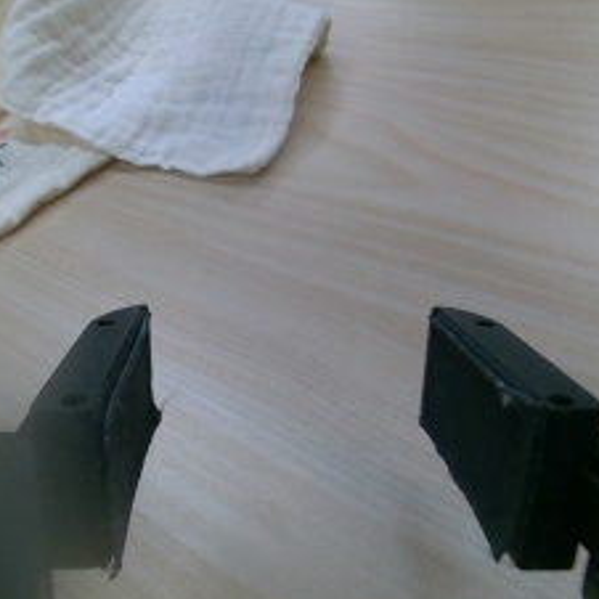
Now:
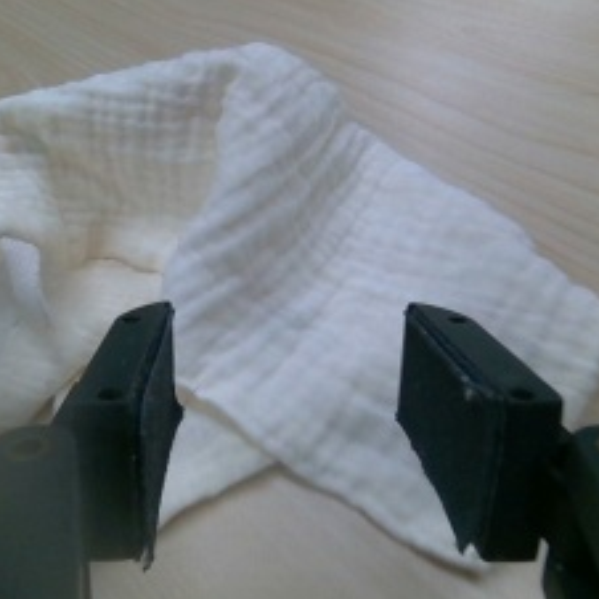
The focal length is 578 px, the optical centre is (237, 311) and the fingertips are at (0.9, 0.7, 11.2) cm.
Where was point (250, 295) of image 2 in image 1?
[71, 58]
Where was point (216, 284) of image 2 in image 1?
[40, 44]
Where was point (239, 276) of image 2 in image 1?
[59, 41]
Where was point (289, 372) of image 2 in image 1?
[109, 104]
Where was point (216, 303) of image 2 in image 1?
[42, 58]
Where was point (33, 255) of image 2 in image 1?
out of view
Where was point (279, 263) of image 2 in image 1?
[91, 38]
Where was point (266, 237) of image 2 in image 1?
[76, 14]
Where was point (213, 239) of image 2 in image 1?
[32, 9]
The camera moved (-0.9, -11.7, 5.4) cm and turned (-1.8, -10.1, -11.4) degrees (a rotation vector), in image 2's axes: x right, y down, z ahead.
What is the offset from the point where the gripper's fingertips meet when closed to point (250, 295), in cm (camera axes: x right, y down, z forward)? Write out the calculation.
Match in image 1: (71, 58)
Lens distortion: small
With the camera's turn undone = (71, 58) rotated by (1.8, 10.1, 11.4) degrees = (228, 26)
Shift in y = 26 - 295 = -269 px
Pixels from centre = 26 - 311 = -285 px
Depth = (focal length * move down - pixels from centre * move ahead) / shift = (578 * (-11.7) - (-285) * 5.4) / (-269) = (-6762.6 - (-1539)) / (-269) = -5223.6 / (-269) = 19.4 cm
Right of the camera = (x - centre x) * depth / focal length = (250 - 237) * 19.4 / 578 = 0.4 cm
Down from the camera = (y - centre y) * depth / focal length = (295 - 311) * 19.4 / 578 = -0.5 cm
From the fingertips = (right, down, depth) - fingertips = (0.4, -0.5, 19.4) - (0.9, 0.7, 11.2) = (-0.5, -1.2, 8.2) cm
Between the fingers? no
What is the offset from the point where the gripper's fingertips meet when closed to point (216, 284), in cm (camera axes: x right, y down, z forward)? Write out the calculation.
Match in image 1: (40, 44)
Lens distortion: small
With the camera's turn undone = (40, 44) rotated by (1.8, 10.1, 11.4) degrees = (202, 8)
Shift in y = 8 - 284 = -276 px
Pixels from centre = 8 - 311 = -303 px
Depth = (focal length * move down - pixels from centre * move ahead) / shift = (578 * (-11.7) - (-303) * 5.4) / (-276) = (-6762.6 - (-1636.2)) / (-276) = -5126.4 / (-276) = 18.6 cm
Right of the camera = (x - centre x) * depth / focal length = (216 - 237) * 18.6 / 578 = -0.7 cm
Down from the camera = (y - centre y) * depth / focal length = (284 - 311) * 18.6 / 578 = -0.9 cm
From the fingertips = (right, down, depth) - fingertips = (-0.7, -0.9, 18.6) - (0.9, 0.7, 11.2) = (-1.6, -1.6, 7.4) cm
Between the fingers? no
